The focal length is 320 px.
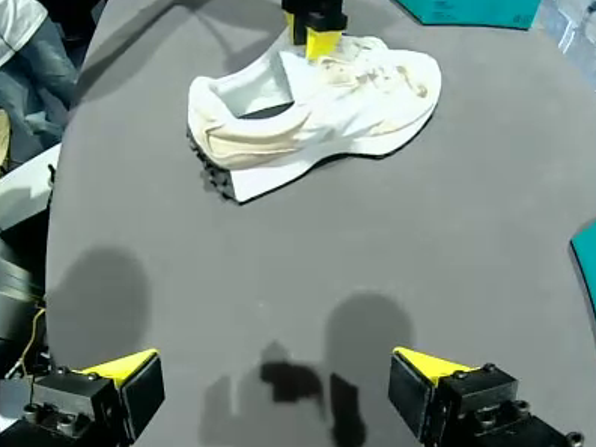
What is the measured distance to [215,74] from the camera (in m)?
0.407

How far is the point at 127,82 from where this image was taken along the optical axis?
427 millimetres

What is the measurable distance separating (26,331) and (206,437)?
1.953ft

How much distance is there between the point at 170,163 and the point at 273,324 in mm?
218

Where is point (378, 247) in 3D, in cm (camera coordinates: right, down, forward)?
(7.5, 2.2, 28.8)

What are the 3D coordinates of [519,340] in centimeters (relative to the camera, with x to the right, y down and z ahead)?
(21.8, 10.9, 23.8)

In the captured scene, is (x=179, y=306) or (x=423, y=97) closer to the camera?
(x=179, y=306)

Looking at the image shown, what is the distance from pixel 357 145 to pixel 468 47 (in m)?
0.325

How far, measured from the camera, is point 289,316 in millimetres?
267

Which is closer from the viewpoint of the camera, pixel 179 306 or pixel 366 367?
pixel 366 367

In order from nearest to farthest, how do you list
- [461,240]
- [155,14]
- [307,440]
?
1. [307,440]
2. [461,240]
3. [155,14]

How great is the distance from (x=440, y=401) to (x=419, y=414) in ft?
0.042

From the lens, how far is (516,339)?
0.786ft

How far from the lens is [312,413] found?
23.1 cm

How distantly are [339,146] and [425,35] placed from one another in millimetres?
310

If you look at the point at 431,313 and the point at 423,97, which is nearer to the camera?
the point at 431,313

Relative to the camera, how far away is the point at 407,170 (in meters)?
0.320

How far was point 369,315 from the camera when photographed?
10.36 inches

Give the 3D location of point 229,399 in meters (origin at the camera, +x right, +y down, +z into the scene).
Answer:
(-0.057, 0.151, 0.239)

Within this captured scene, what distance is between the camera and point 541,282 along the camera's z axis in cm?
25.9

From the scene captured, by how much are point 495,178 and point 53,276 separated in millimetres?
531

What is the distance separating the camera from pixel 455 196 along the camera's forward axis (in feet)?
1.000

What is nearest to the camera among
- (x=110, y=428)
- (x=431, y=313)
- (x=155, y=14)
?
(x=110, y=428)
